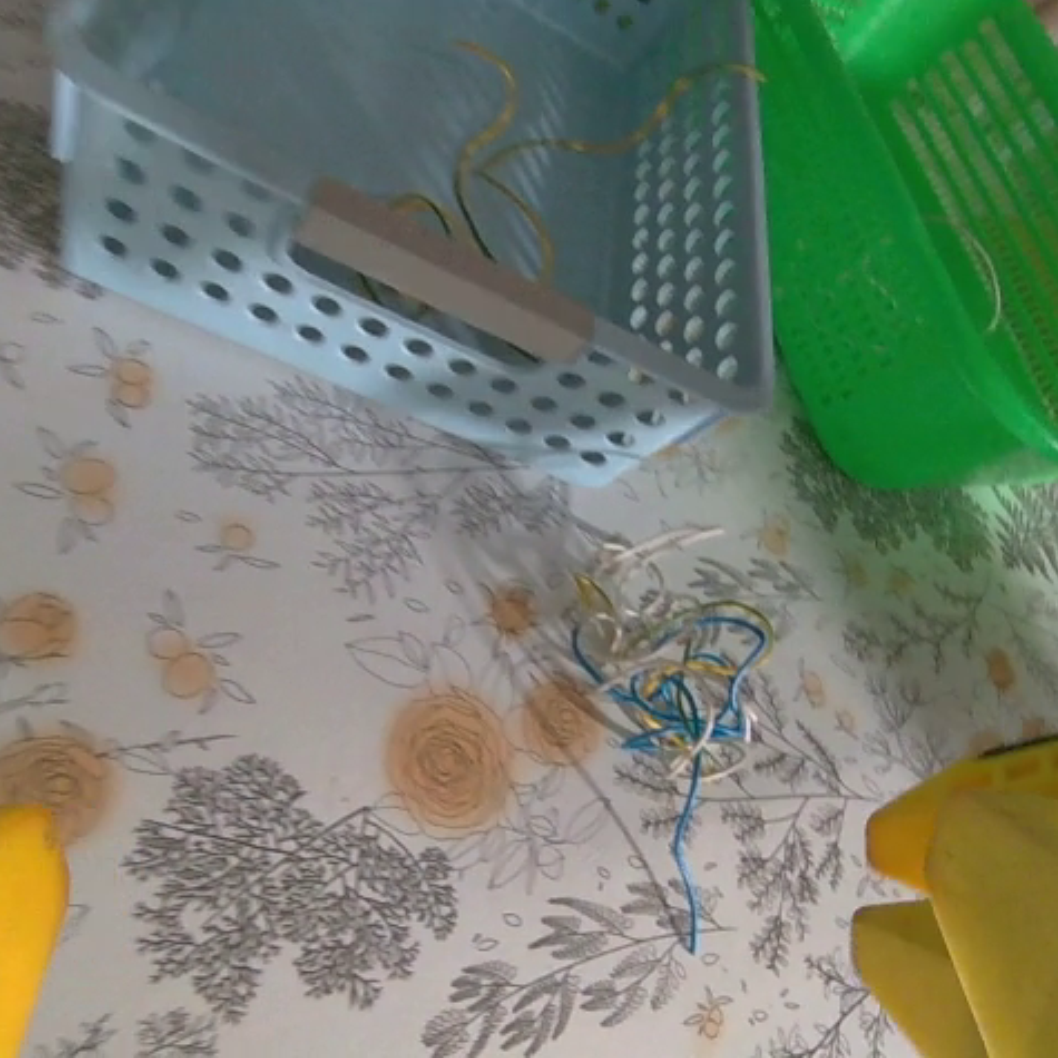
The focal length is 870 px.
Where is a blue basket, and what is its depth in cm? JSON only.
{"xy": [190, 201], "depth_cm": 21.8}
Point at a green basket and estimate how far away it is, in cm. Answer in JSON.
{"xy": [976, 257], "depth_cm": 52.7}
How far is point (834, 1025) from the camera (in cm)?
27.6
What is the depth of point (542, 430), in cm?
28.6
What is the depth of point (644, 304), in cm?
33.7
